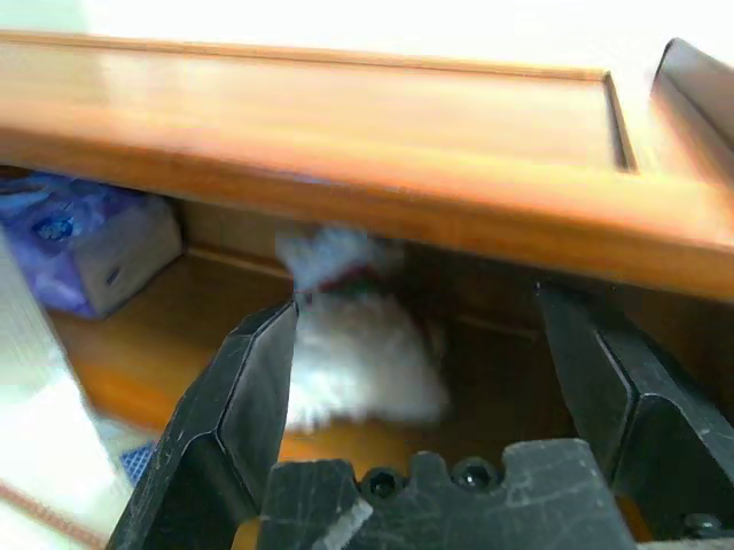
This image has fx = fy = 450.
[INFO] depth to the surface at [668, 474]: 67 millimeters
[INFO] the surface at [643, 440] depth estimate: 69 millimeters
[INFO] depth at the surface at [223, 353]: 87 millimeters
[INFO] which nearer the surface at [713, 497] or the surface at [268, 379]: the surface at [713, 497]
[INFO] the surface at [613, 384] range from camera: 74 millimeters
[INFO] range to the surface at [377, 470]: 62 millimeters
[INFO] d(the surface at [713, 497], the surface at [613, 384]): 19 millimeters
